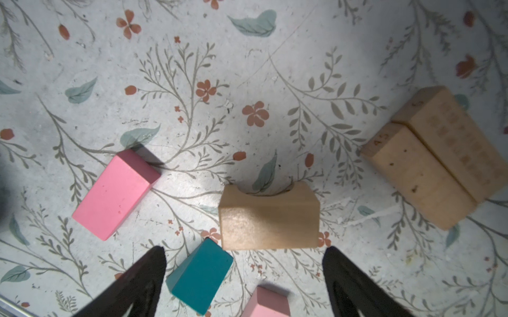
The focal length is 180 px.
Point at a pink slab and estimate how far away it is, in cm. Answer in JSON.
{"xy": [266, 303], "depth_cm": 14.3}
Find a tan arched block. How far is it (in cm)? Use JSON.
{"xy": [269, 217], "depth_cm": 10.5}
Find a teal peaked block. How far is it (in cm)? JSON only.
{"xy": [199, 276], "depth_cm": 13.2}
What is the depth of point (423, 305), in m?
0.152
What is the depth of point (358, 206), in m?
0.132
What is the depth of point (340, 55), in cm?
10.9
